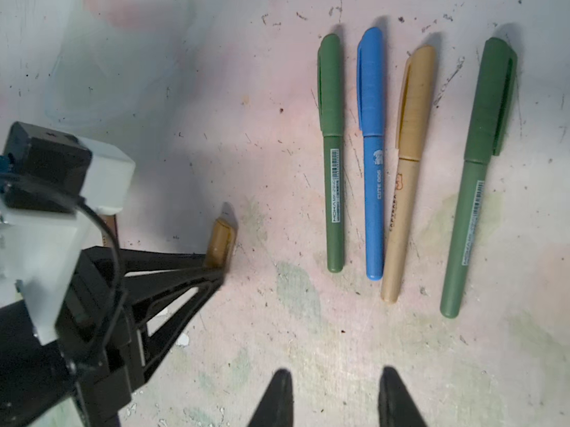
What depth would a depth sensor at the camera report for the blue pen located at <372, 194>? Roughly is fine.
About 21 centimeters.

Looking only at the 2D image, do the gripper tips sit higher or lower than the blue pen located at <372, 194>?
Lower.

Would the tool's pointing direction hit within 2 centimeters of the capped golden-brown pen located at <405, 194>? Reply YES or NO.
NO.

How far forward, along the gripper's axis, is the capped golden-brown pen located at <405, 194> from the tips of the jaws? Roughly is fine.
About 11 centimeters.

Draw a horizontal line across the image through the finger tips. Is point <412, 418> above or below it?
Below.

